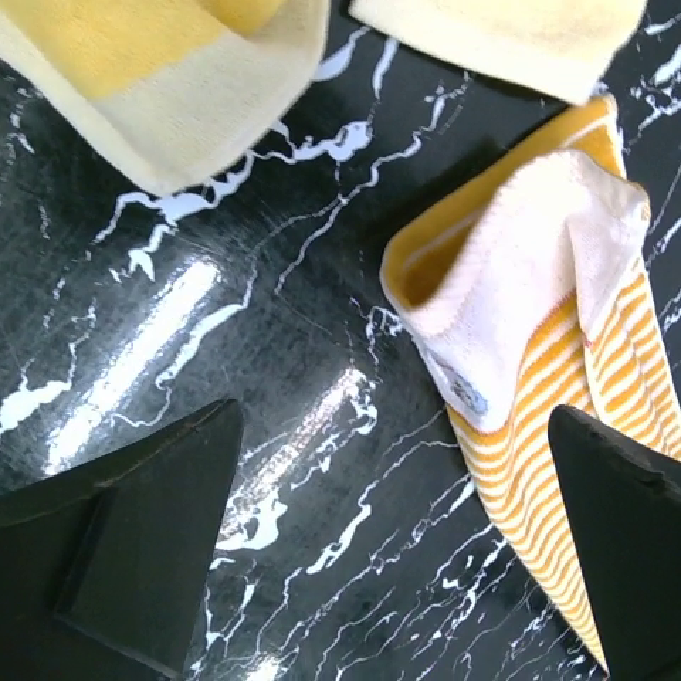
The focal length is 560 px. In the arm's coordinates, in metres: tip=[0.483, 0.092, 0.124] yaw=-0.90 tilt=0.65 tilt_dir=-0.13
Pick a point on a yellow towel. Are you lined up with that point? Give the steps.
Yellow towel: at (549, 46)
Where the gripper would land if lowered straight down: (274, 294)
Offset right in the picture ≈ 0.120 m
Offset up in the picture ≈ 0.099 m
Picture right, in the arm's axes = (cos(yaw), sin(yaw)) = (cos(-0.90), sin(-0.90)) = (0.622, -0.783)
Picture up, in the arm's axes = (-sin(yaw), cos(yaw)) = (0.783, 0.622)
Move = offset right * picture right + offset up * picture up = 0.120 * (0.622, -0.783) + 0.099 * (0.783, 0.622) = (0.152, -0.032) m
Target = tip + move = (0.483, 0.092) + (0.152, -0.032) = (0.635, 0.060) m
Length of the move = sqrt(0.152^2 + (-0.032)^2) = 0.155 m
Lined up (within 0.02 m)? 0.155 >= 0.02, so no
